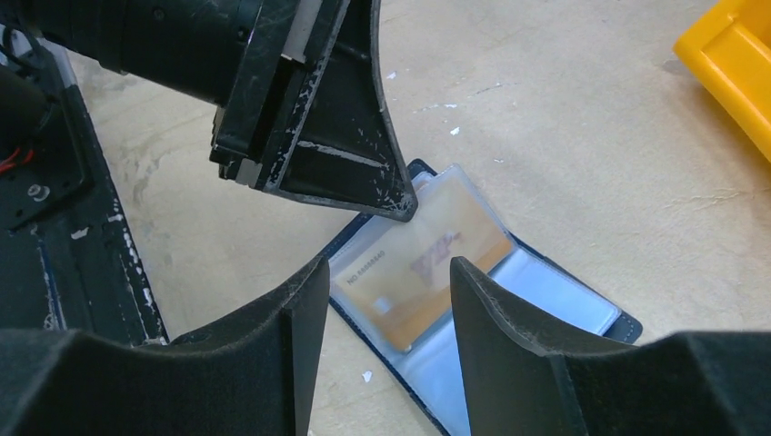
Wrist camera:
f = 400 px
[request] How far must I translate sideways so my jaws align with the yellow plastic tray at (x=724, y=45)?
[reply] 18.0 centimetres to the right
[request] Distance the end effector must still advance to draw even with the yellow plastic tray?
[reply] about 12.5 centimetres
